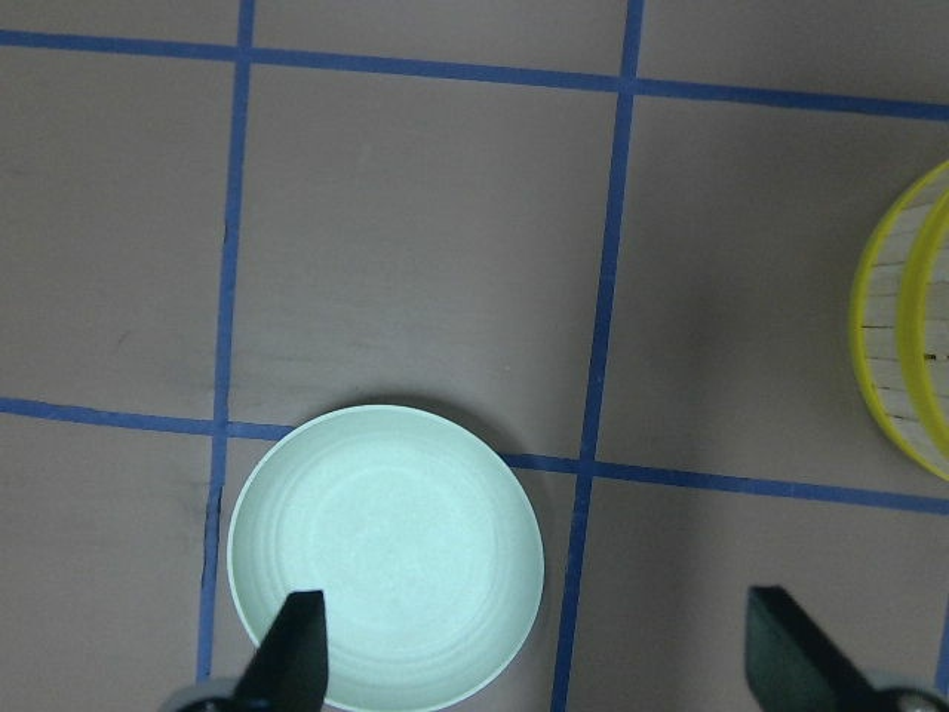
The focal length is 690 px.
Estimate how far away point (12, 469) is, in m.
0.471
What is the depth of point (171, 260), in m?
0.454
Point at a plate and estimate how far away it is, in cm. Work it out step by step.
Position in the image: (383, 508)
Edge pixels: (264, 456), (511, 658)
Size in pixels = sqrt((511 - 264)^2 + (658 - 456)^2) = 319 px
Actual size: about 20.0 cm
Depth = focal length * actual size / size in pixels = 690 * 20.0 / 319 = 43.3 cm
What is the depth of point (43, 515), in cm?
47.2
